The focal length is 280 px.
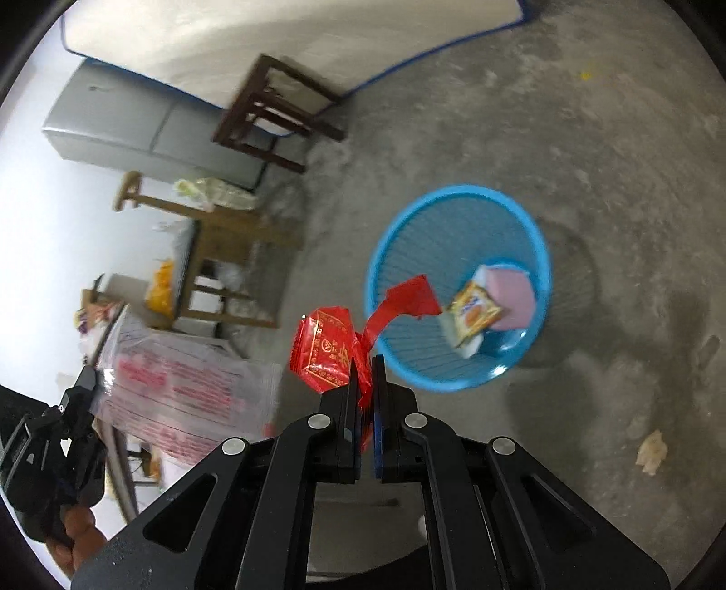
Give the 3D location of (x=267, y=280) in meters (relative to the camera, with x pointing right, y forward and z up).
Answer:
(-0.450, 1.136, 0.091)

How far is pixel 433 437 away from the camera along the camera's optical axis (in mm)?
71

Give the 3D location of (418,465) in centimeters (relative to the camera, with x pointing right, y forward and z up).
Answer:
(1.3, 6.7, -4.5)

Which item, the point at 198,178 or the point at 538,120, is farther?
the point at 198,178

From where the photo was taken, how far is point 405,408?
0.088 meters

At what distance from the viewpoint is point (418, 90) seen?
67.9cm

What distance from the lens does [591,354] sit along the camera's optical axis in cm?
32.7

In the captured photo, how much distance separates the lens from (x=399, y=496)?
513 millimetres

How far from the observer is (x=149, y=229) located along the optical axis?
1.474 meters

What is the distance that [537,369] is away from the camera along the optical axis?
38.7 cm

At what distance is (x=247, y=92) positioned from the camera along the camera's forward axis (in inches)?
24.74

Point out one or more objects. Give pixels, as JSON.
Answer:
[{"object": "red wrapper", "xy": [331, 354]}]

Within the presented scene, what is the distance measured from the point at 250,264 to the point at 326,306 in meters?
0.737

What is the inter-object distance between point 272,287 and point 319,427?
1083 mm

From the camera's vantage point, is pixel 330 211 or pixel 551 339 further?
pixel 330 211

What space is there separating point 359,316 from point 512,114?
2.017ft

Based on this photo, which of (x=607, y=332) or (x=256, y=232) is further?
(x=256, y=232)

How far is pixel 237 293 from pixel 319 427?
129.2 cm
